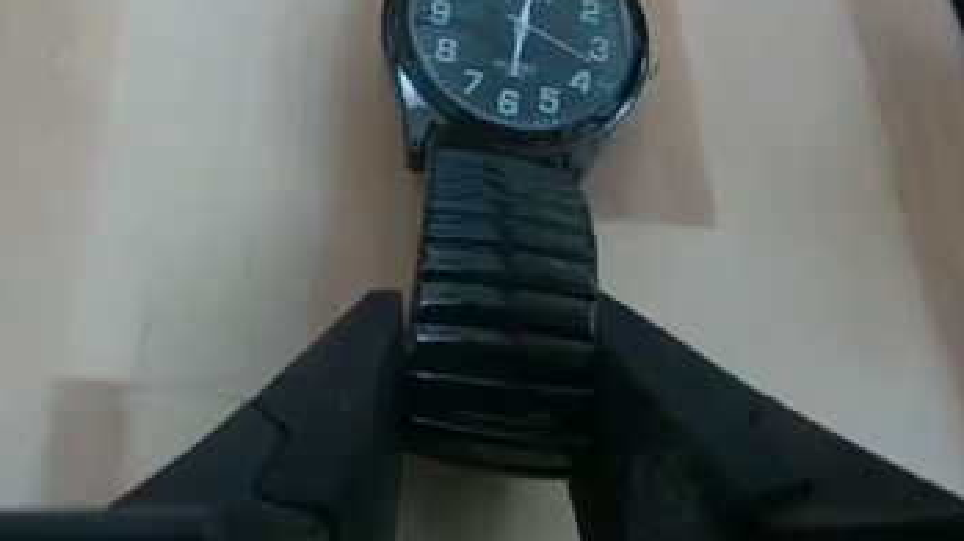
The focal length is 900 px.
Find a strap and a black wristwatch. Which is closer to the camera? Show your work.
Strap: pixel (501, 313), depth ≈ 9.1 cm
Black wristwatch: pixel (515, 23), depth ≈ 11.8 cm
Comparison: 9.1 < 11.8
Closer: strap
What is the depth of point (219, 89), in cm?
12.6
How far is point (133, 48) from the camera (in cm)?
12.7
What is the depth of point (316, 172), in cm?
12.2
